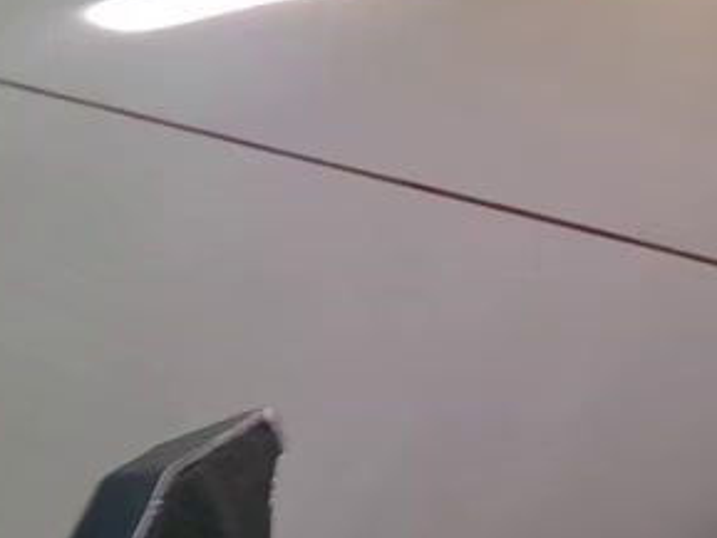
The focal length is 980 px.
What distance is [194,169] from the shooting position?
0.298m

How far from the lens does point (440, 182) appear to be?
27.5cm

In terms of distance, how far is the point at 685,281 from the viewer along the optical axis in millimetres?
227

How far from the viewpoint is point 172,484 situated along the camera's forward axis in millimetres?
79

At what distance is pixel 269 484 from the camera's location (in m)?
0.101

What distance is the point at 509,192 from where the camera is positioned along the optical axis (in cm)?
26.6

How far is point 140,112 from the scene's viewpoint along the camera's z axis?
1.074ft
